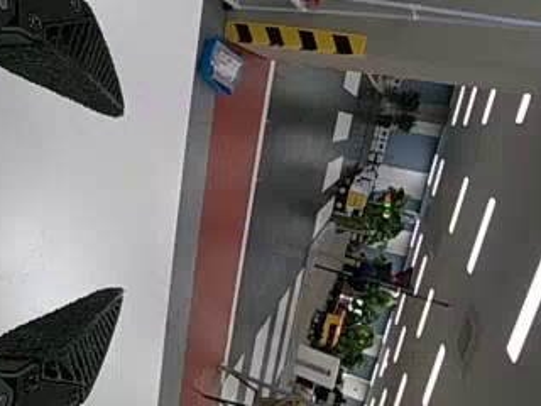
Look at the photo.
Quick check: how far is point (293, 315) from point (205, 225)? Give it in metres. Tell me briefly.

approx 4.61 m

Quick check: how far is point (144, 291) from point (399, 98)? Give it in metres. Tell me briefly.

approx 13.55 m

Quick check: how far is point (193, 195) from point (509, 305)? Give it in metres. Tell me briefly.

approx 3.89 m

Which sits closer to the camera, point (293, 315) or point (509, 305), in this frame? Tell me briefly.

point (509, 305)

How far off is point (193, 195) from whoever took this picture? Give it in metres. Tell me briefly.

About 2.21 m from the camera.

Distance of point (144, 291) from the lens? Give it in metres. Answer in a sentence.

It's roughly 0.49 m from the lens.

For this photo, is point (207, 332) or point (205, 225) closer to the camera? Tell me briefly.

Point (205, 225).

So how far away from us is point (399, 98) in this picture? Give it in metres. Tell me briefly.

Somewhere near 12.67 m.

